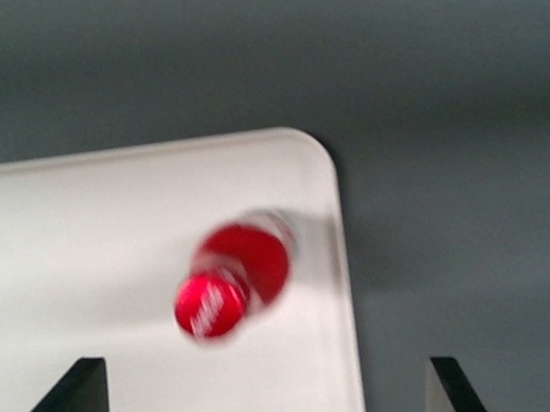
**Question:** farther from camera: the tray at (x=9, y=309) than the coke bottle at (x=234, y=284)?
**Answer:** Yes.

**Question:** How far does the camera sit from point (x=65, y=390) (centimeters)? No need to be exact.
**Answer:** Close to 13 centimeters.

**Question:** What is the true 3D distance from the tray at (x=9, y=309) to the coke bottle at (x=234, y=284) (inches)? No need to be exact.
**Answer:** Somewhere around 10 inches.

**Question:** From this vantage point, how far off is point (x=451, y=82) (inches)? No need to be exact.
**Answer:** I'd say 15 inches.

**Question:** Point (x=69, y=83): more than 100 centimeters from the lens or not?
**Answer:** No.

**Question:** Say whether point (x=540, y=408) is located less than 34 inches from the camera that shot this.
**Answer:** Yes.

